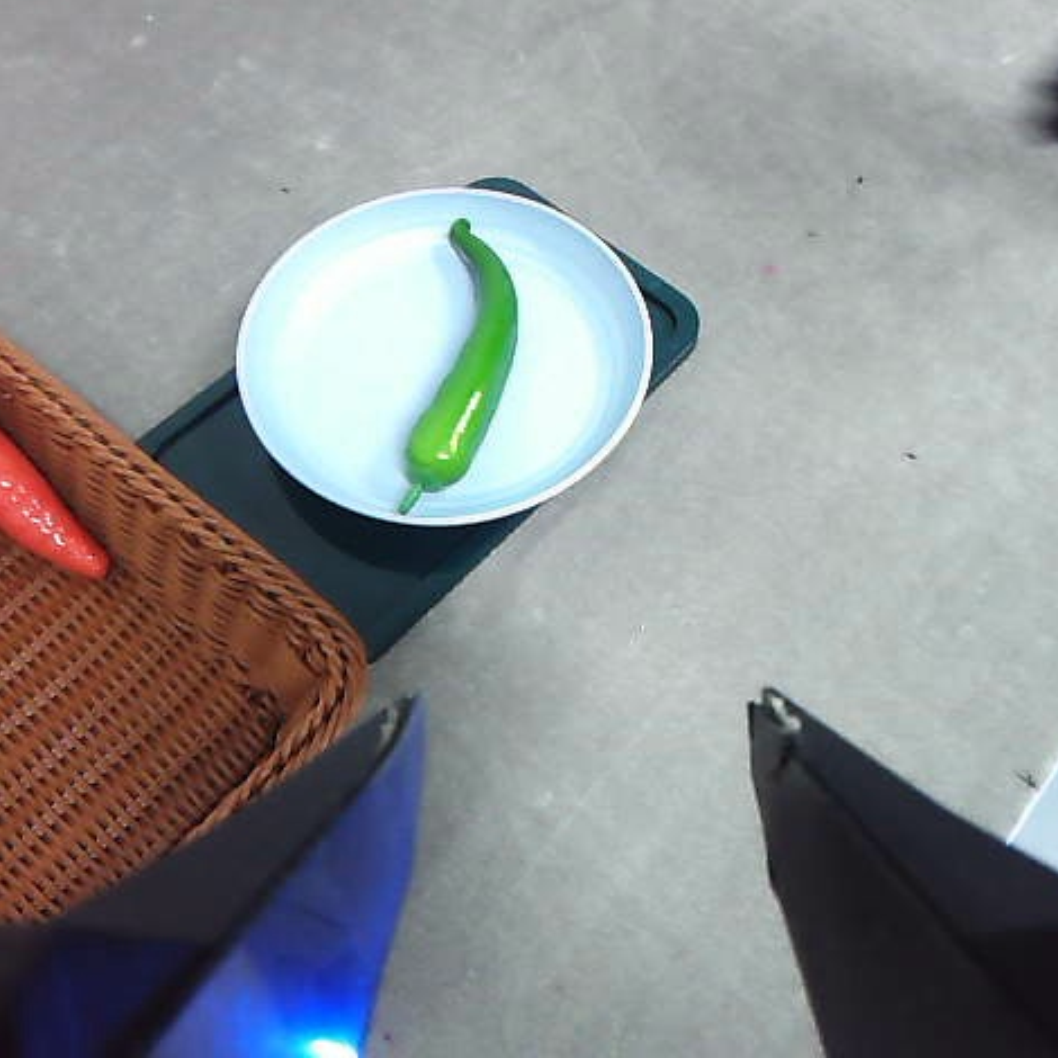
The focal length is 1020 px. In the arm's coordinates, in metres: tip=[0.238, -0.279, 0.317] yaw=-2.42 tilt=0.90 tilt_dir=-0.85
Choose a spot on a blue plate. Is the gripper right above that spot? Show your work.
Blue plate: pixel (338, 395)
Where the gripper would land: (591, 994)
Gap right in the picture ≈ -0.123 m
Gap up in the picture ≈ 0.267 m
Picture right, in the arm's axes = (cos(yaw), sin(yaw)) = (cos(-2.42), sin(-2.42)) = (-0.751, -0.661)
Picture up, in the arm's axes = (-sin(yaw), cos(yaw)) = (0.661, -0.751)
Move = gap right * picture right + gap up * picture up = -0.123 * (-0.751, -0.661) + 0.267 * (0.661, -0.751) = (0.269, -0.119) m
New position = tip + move = (0.238, -0.279) + (0.269, -0.119) = (0.507, -0.398) m
Length of the move = sqrt(0.269^2 + (-0.119)^2) = 0.294 m
Lined up (within 0.02 m)? 0.294 >= 0.02, so no
